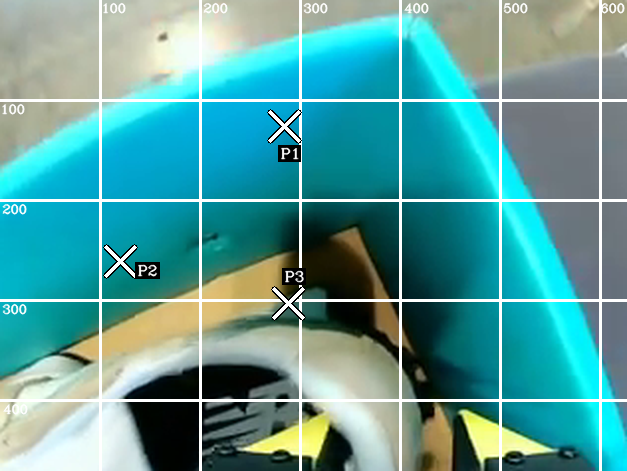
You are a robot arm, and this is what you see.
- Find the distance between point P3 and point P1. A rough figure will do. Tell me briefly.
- ~12 cm
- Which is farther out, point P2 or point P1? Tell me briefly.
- Point P2, by depth.
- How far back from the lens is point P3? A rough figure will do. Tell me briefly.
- 21 cm or so.
